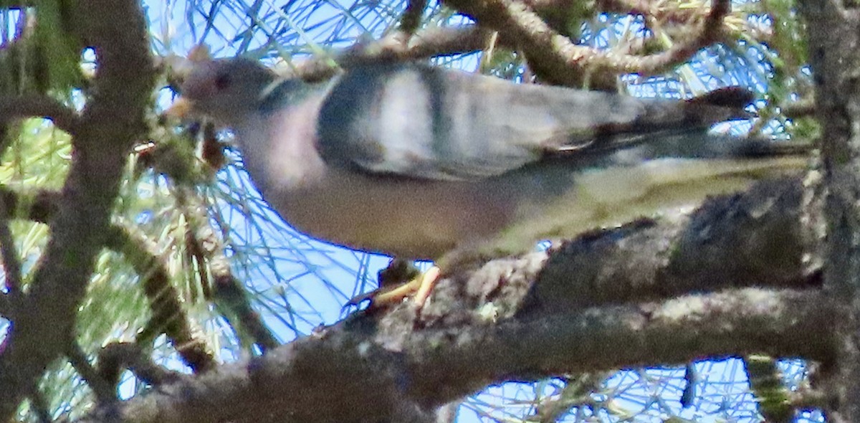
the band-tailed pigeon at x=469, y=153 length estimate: 34 cm
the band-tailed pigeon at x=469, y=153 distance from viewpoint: 90 cm
